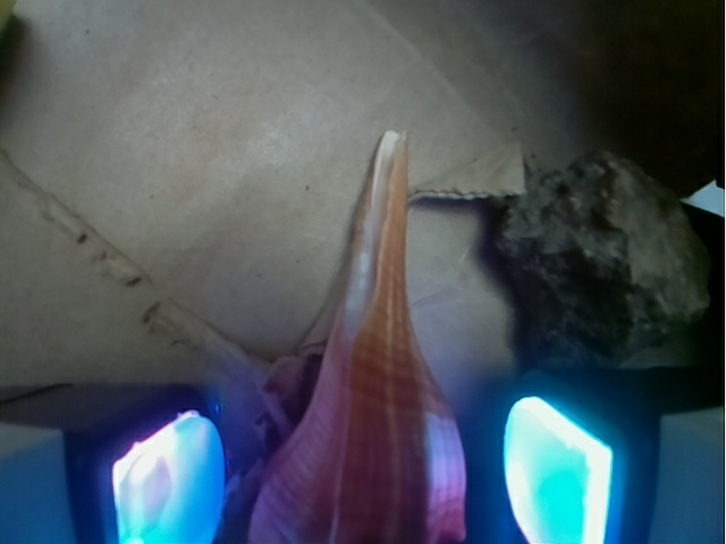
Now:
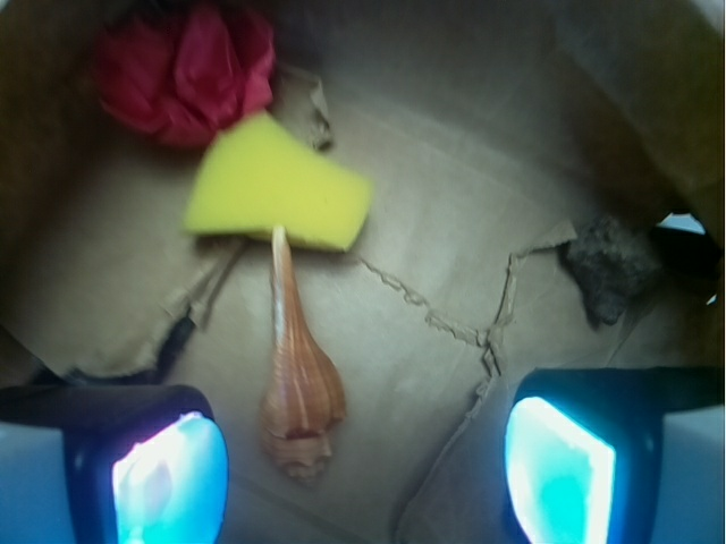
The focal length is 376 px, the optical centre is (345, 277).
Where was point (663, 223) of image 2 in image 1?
[692, 200]
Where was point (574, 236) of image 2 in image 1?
[521, 189]
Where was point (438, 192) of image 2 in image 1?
[236, 12]
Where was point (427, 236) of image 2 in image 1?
[180, 115]
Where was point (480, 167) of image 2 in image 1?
out of view
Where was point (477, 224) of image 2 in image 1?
[314, 113]
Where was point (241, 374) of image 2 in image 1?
out of view
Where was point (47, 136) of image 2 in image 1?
out of view
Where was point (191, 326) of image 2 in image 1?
out of view
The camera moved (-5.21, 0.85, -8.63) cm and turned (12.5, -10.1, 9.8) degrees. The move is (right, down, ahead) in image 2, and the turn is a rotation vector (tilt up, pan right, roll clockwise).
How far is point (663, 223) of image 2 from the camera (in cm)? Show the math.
Same point in image 1: (692, 200)
Lens distortion: too large to triangulate
Depth by eye ≈ 14.5 cm
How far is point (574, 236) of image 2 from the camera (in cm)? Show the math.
Same point in image 1: (521, 189)
Lens distortion: too large to triangulate
Depth by eye ≈ 14.6 cm
